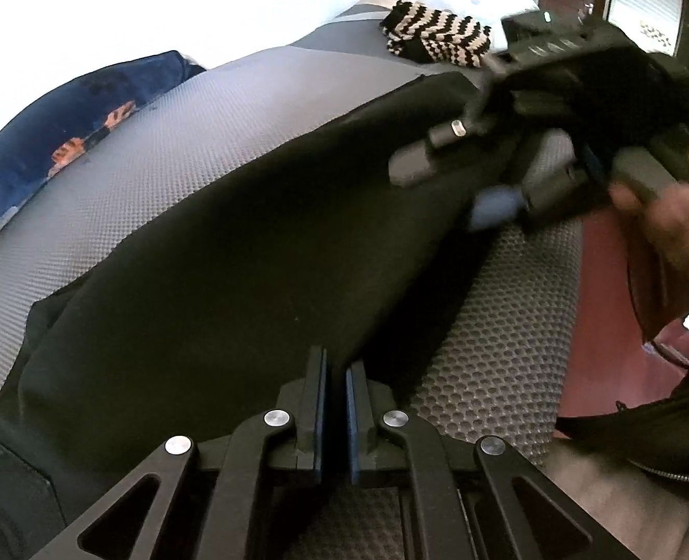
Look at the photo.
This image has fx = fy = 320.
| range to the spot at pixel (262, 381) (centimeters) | 13.4 |
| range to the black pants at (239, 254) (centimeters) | 17.0 |
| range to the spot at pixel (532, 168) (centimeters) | 24.5 |
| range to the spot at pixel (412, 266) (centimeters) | 15.7 |
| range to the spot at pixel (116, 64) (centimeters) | 32.4 |
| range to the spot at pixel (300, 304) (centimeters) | 15.4 |
